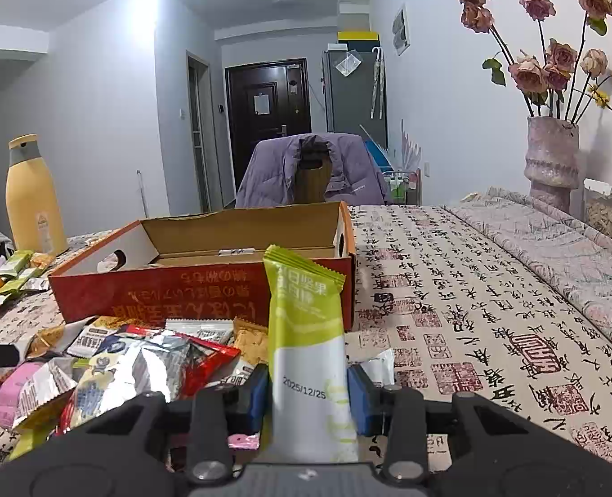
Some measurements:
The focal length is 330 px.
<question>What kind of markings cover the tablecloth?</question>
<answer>Black calligraphy-style characters and red seal-like stamps</answer>
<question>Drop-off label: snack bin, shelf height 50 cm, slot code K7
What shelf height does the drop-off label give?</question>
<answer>50 cm</answer>
<question>Please verify whether the lens is less than 6000 mm from the spot at 293,75. True or false?</question>
<answer>true</answer>
<question>How far is the spot at 97,139 from where the picture was taken? (Unit: mm) A rough figure will do.</question>
<answer>about 2548 mm</answer>
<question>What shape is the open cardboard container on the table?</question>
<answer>It is a shallow rectangular box with an open top.</answer>
<question>Which one is closer up, the upright green-and-white packet @ 306,324 or the red box @ 200,290?</question>
<answer>the upright green-and-white packet</answer>
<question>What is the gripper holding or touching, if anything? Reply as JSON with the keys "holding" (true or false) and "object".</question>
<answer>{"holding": true, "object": "green and white packet"}</answer>
